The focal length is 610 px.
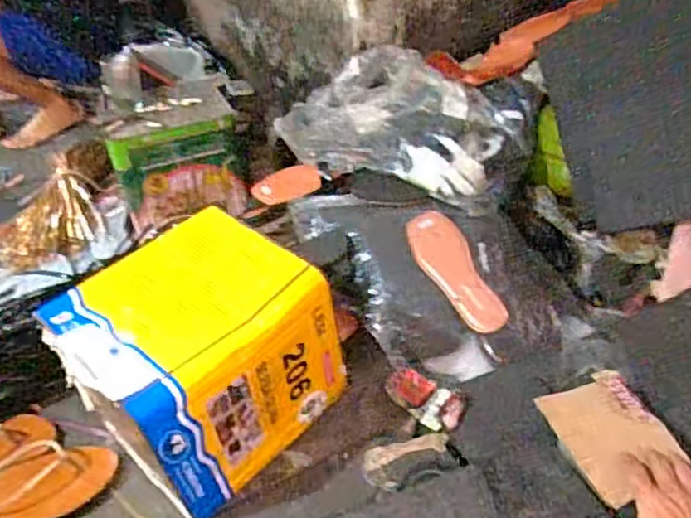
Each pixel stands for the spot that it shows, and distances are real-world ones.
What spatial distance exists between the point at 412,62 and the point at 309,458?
29.62 inches

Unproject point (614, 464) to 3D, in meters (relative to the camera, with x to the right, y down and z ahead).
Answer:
(0.290, 0.222, 0.655)

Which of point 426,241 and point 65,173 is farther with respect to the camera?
point 65,173

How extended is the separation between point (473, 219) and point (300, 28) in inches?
25.58

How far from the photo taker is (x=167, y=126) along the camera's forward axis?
3.726ft

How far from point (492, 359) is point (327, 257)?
0.31 meters

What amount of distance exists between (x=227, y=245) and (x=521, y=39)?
2.507 feet

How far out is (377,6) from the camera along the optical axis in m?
1.13

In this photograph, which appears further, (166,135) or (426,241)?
(166,135)

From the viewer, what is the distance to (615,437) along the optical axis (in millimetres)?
679

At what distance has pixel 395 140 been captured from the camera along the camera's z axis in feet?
3.57

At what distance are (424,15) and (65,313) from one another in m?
0.85

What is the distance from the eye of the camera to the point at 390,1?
113.5 cm

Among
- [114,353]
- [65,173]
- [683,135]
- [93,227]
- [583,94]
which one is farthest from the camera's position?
[65,173]

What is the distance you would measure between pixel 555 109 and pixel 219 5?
1281 mm

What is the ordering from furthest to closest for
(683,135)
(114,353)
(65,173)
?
(65,173) → (683,135) → (114,353)

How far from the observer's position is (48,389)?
0.93 m

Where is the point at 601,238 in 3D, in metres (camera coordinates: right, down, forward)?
(0.455, -0.037, 1.077)

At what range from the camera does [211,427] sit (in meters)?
0.67

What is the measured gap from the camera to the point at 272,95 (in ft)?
5.18

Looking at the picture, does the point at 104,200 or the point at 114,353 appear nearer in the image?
the point at 114,353

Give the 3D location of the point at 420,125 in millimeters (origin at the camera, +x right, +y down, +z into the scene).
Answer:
(136, -242, 1110)

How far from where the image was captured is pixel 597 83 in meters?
1.05
